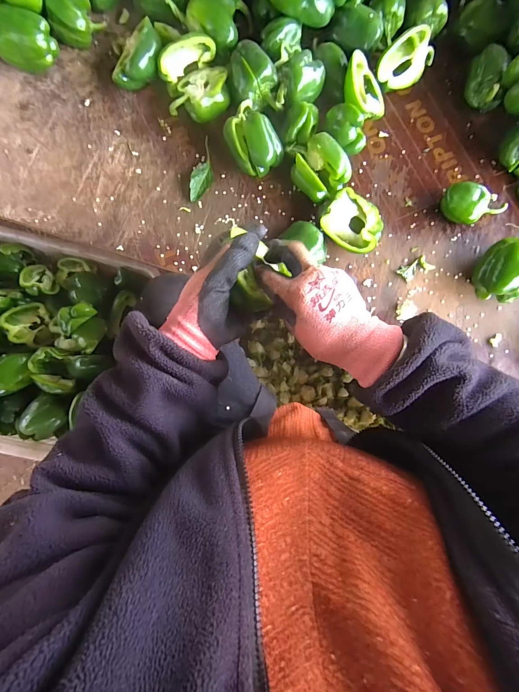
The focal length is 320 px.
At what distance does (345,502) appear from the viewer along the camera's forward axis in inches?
9.40

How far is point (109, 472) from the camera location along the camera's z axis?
10.48 inches

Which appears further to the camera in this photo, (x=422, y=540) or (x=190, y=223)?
(x=190, y=223)

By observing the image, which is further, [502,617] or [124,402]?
[124,402]

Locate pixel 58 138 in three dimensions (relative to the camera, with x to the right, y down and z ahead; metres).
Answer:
(-0.315, -0.327, 0.498)

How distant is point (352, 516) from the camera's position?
9.15 inches

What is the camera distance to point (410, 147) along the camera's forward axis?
1.761ft

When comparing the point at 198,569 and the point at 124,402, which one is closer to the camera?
the point at 198,569

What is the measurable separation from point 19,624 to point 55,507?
0.251 feet

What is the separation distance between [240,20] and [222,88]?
5.83 inches

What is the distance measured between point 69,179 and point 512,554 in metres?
0.654

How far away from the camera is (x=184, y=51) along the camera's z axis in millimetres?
476

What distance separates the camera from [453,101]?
22.14 inches

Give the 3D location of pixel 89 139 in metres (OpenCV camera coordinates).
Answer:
(-0.270, -0.327, 0.503)

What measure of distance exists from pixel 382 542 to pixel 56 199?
60.0 cm

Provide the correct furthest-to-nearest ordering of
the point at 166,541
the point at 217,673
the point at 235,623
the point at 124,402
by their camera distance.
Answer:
the point at 124,402 > the point at 166,541 > the point at 235,623 > the point at 217,673

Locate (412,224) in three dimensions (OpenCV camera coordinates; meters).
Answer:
(0.251, -0.200, 0.522)

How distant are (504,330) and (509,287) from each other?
7.0 cm

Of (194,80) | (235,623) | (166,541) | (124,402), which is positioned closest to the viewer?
(235,623)

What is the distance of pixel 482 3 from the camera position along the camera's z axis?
512 mm

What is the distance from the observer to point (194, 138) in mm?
514

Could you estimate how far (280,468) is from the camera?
253 mm

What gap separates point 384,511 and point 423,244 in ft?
1.457
